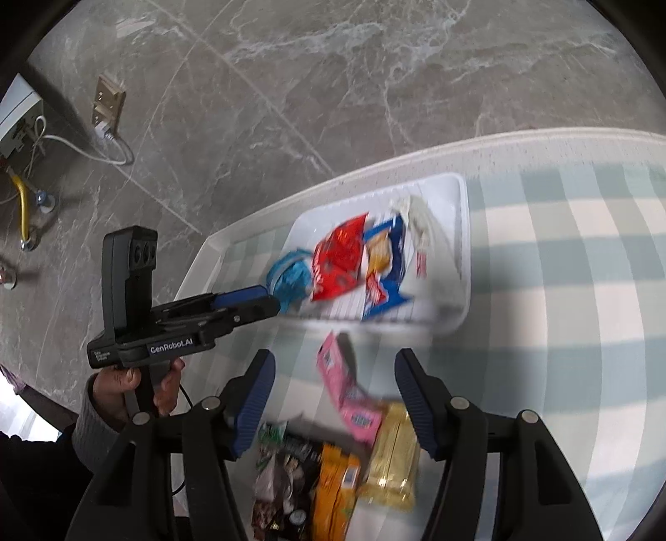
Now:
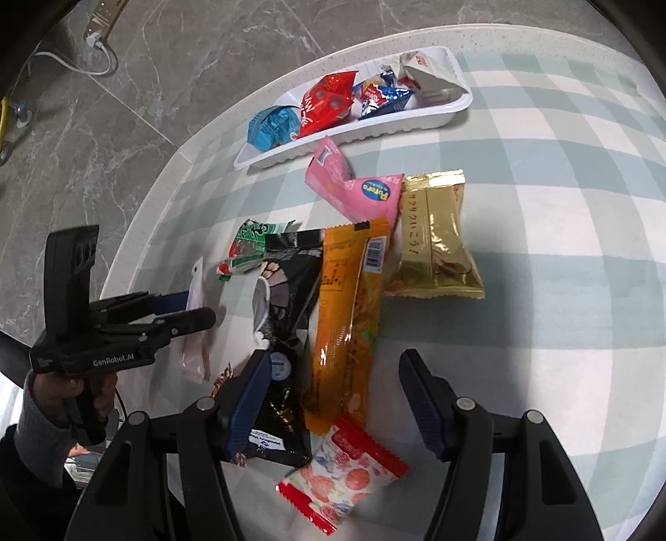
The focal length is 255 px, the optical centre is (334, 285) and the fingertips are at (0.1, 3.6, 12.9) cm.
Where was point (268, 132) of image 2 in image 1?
[284, 289]
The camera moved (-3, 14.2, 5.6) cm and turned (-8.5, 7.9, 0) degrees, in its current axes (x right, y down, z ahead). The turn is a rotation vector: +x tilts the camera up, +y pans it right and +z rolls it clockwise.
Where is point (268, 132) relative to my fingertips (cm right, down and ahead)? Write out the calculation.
Same point in image 1: (284, 289)
Lens distortion: too large to triangulate
Depth by eye ≈ 25.4 cm
Right of the camera ≈ -7.8 cm
Down from the camera ≈ -18.1 cm
Offset = (right, down, depth) − fingertips = (-7.8, -18.1, 25.4) − (0.1, 3.6, 12.9) = (-7.9, -21.7, 12.5) cm
Between the fingers? no
